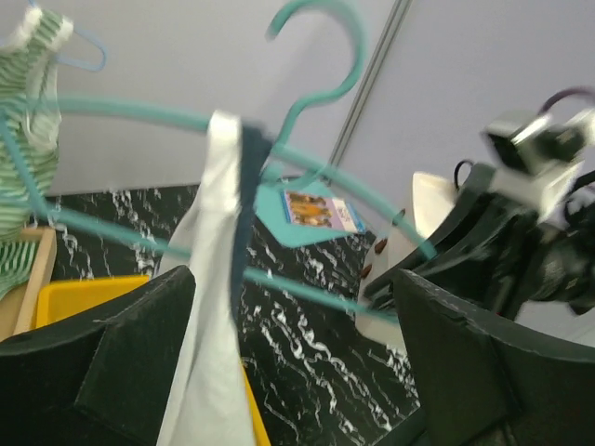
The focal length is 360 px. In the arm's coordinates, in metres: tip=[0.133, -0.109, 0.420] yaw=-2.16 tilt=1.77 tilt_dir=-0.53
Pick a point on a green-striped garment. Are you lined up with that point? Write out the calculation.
Green-striped garment: at (28, 55)
Going straight down, the gripper lands: below the picture
Offset right in the picture ≈ -0.285 m
Offset up in the picture ≈ 0.321 m
Picture right, in the arm's axes = (cos(yaw), sin(yaw)) = (cos(-2.16), sin(-2.16)) = (-0.556, -0.831)
Picture up, in the arm's axes = (-sin(yaw), cos(yaw)) = (0.831, -0.556)
Move = offset right × picture right + offset up × picture up = -0.285 × (-0.556, -0.831) + 0.321 × (0.831, -0.556) = (0.425, 0.058) m
Target = tip + move = (0.133, -0.109) + (0.425, 0.058) = (0.558, -0.051) m
Length of the move = √(0.425² + 0.058²) = 0.429 m
Lined up (within 0.02 m)? 0.429 ≥ 0.02, so no
